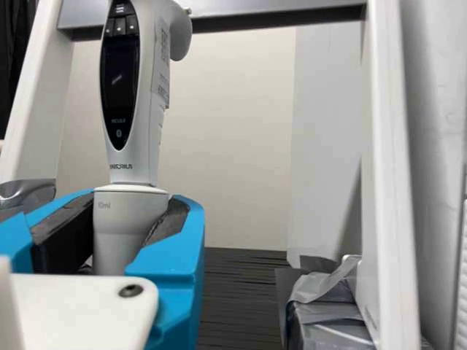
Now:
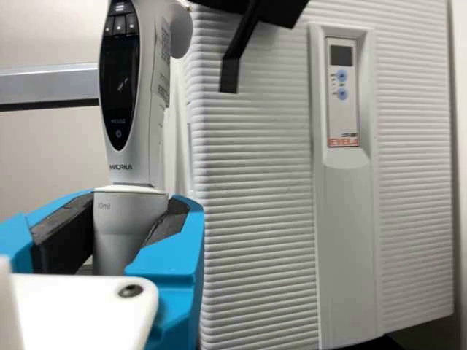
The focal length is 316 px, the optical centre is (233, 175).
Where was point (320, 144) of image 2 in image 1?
out of view
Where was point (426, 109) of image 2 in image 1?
out of view
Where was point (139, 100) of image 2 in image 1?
moved
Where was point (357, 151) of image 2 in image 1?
out of view
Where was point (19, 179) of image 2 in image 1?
hidden
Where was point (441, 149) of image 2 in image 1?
out of view
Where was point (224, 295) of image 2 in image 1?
out of view
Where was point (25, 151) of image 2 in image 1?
hidden
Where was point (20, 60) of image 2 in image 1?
hidden
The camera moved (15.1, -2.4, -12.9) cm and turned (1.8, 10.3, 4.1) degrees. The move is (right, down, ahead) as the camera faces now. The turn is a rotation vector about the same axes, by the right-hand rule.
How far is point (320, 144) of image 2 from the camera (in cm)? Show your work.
Same point in image 1: out of view, so can't triangulate
Depth ≈ 34.0 cm
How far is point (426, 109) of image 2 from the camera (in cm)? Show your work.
Same point in image 1: out of view, so can't triangulate
Depth ≈ 38.0 cm
